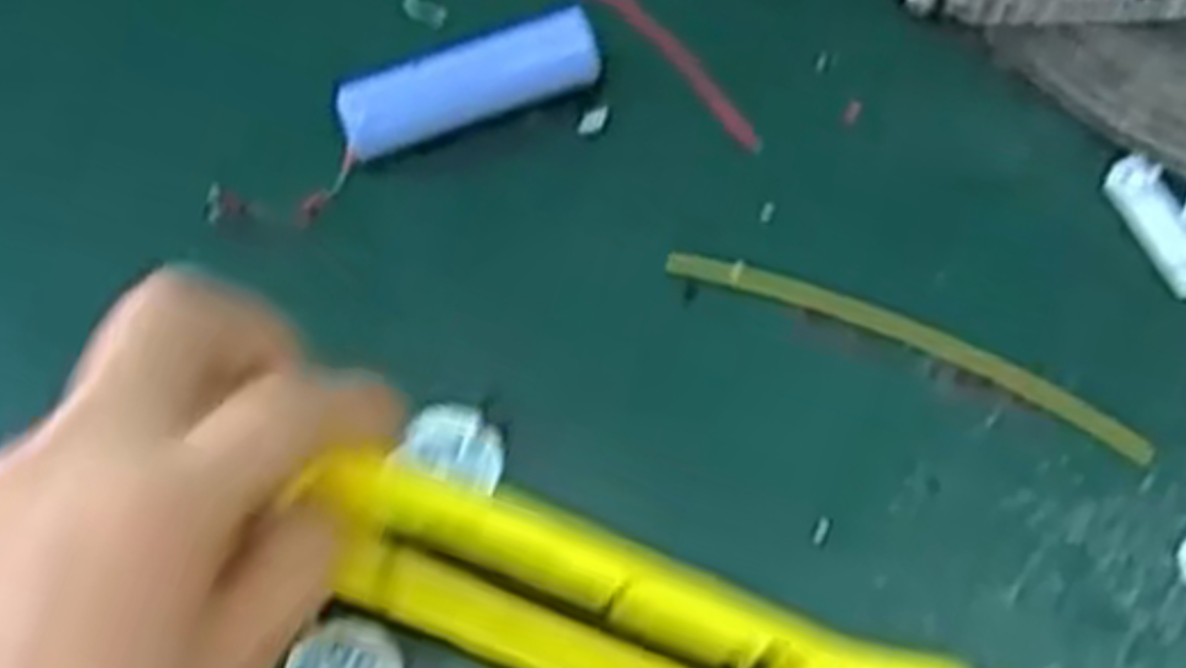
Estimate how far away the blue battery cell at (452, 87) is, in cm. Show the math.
Endpoints: (338, 132), (600, 45)
Physical size ≈ 7.0 cm
Apparent size = √((600 − 338)² + (132 − 45)²) = 276 px
Focal length ≈ 1820 px
Distance from the camera = focal length × physical size ÷ apparent size = 1820 × 7.0 ÷ 276 = 46.2 cm
